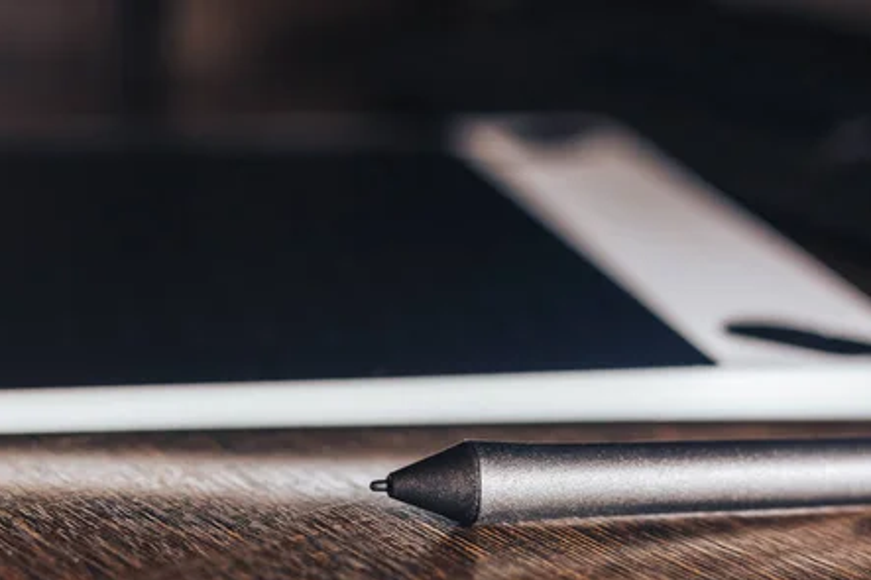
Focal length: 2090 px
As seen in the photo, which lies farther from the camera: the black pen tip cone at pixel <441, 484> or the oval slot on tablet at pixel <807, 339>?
The oval slot on tablet.

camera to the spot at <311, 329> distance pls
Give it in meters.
Depth: 0.351 m.

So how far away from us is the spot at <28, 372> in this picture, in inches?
12.9 in.

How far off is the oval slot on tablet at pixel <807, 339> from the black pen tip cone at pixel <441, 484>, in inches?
Somewhere around 3.5 in.

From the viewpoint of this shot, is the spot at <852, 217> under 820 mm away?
yes

